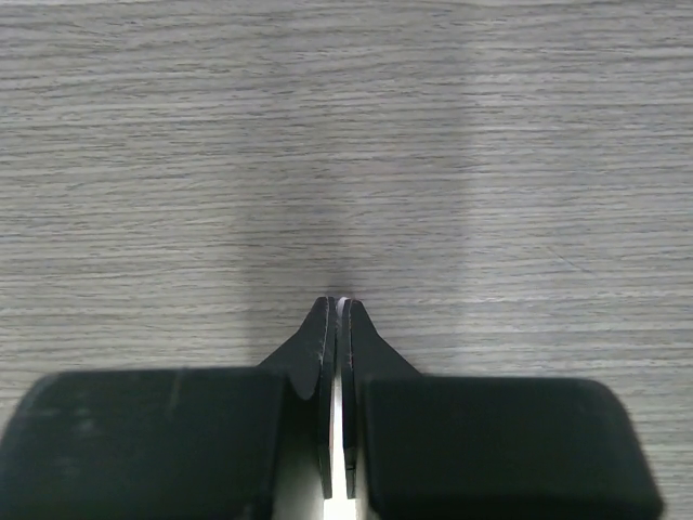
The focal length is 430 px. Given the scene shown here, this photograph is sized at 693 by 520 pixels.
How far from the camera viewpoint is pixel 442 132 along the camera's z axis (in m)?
0.15

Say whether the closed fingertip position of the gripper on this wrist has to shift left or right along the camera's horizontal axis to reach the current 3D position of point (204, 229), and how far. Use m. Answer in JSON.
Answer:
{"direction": "left", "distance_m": 0.049}

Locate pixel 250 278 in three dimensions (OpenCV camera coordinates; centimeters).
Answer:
(-3.5, 0.7, 15.2)

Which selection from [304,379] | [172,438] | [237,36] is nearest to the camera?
[172,438]

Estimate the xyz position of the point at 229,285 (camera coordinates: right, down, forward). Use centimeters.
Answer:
(-4.3, 0.9, 15.3)

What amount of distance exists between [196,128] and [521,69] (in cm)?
11.5

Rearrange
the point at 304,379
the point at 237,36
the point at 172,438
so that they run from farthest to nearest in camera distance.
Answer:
the point at 237,36
the point at 304,379
the point at 172,438

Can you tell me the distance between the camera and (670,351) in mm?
155

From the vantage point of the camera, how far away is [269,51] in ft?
0.48

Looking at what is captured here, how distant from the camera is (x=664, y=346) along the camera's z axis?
0.15 metres

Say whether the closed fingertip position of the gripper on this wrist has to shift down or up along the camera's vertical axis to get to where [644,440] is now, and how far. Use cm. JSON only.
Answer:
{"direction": "down", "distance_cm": 5.0}

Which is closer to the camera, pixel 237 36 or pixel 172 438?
pixel 172 438

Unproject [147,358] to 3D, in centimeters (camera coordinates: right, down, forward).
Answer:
(-7.4, 3.6, 15.5)

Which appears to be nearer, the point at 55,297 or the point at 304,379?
the point at 304,379

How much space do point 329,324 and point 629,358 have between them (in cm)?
11.7

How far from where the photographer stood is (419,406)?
0.109 feet

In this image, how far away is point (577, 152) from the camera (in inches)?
5.85

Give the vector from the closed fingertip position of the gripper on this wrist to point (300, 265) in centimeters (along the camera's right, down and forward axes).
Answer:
(-1.4, -1.6, 0.3)

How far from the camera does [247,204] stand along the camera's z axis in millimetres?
150

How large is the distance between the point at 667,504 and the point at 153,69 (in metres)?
0.25

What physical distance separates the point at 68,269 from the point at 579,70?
0.20m

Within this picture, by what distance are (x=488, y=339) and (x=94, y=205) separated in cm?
15.0

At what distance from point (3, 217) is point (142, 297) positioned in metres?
0.06

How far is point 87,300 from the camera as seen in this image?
0.503 ft

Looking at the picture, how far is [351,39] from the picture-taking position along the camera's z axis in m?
0.14

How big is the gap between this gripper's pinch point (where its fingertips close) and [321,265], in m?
0.02
